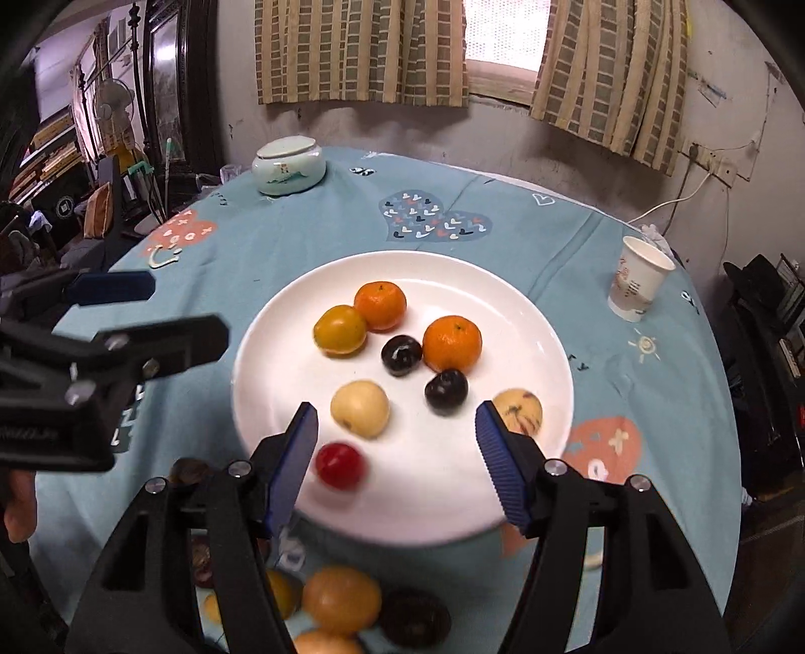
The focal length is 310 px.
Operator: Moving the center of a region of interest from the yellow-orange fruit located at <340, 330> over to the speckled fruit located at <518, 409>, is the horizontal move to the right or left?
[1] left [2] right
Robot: 2
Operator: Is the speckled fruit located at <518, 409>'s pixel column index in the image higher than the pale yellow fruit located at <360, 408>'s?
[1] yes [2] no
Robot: 1
